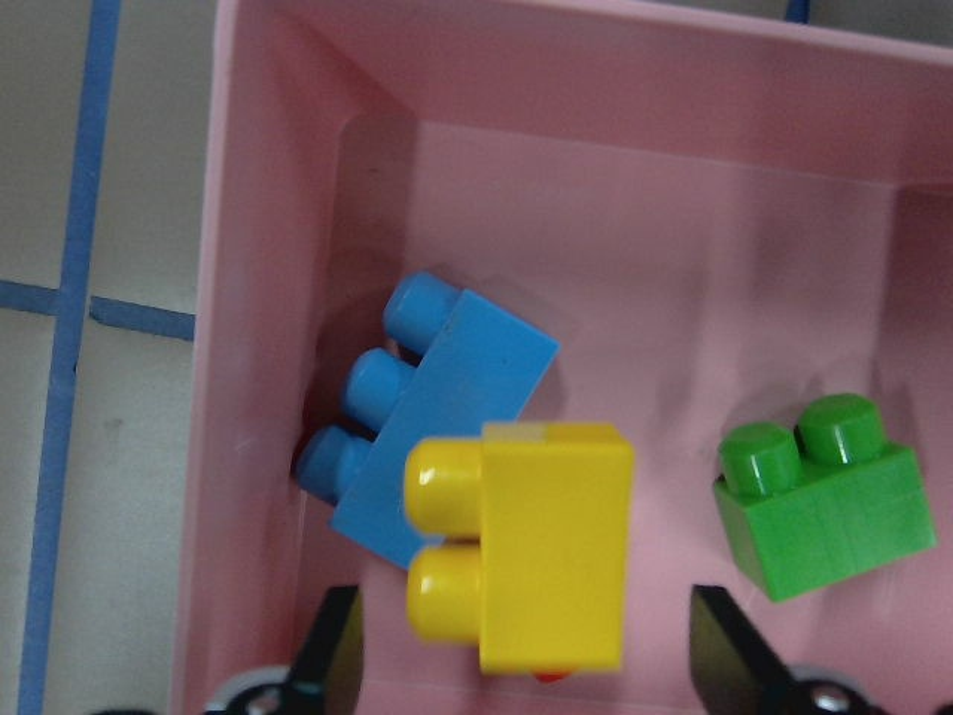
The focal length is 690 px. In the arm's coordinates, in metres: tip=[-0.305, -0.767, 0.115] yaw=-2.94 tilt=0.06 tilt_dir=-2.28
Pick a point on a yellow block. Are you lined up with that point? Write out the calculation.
Yellow block: at (527, 498)
Where the gripper would land: (529, 591)
Offset right in the image ≈ 0.000 m
Offset up in the image ≈ 0.022 m
Image right, in the arm's axes = (cos(yaw), sin(yaw)) = (cos(-2.94), sin(-2.94)) = (-0.980, -0.200)
Image up, in the arm's axes = (-sin(yaw), cos(yaw)) = (0.200, -0.980)
Move = offset right × image right + offset up × image up = 0.000 × (-0.980, -0.200) + 0.022 × (0.200, -0.980) = (0.004, -0.022) m
Goal = tip + move = (-0.305, -0.767) + (0.004, -0.022) = (-0.301, -0.789) m
Length of the move = √(0.004² + (-0.022)²) = 0.022 m
Lined up (within 0.02 m)? 0.022 ≥ 0.02, so no
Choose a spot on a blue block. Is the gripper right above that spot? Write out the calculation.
Blue block: at (484, 364)
Where the gripper would land: (529, 591)
Offset right in the image ≈ -0.006 m
Offset up in the image ≈ 0.050 m
Image right, in the arm's axes = (cos(yaw), sin(yaw)) = (cos(-2.94), sin(-2.94)) = (-0.980, -0.200)
Image up, in the arm's axes = (-sin(yaw), cos(yaw)) = (0.200, -0.980)
Move = offset right × image right + offset up × image up = -0.006 × (-0.980, -0.200) + 0.050 × (0.200, -0.980) = (0.016, -0.048) m
Goal = tip + move = (-0.305, -0.767) + (0.016, -0.048) = (-0.289, -0.815) m
Length of the move = √(0.016² + (-0.048)²) = 0.051 m
Lined up (within 0.02 m)? 0.051 ≥ 0.02, so no
